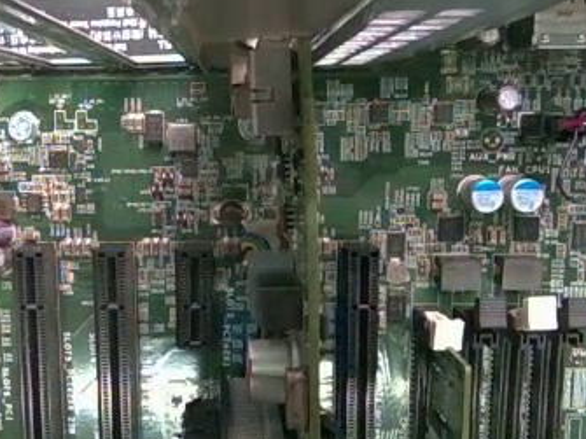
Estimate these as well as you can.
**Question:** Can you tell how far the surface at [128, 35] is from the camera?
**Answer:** 16.8cm

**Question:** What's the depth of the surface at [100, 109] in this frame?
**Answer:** 16.9cm

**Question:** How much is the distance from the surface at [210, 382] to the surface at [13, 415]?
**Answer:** 5.4cm

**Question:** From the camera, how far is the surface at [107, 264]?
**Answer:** 17.0cm

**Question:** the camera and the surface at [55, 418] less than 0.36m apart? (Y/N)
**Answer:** Y

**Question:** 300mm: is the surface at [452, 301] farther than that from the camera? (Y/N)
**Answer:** N

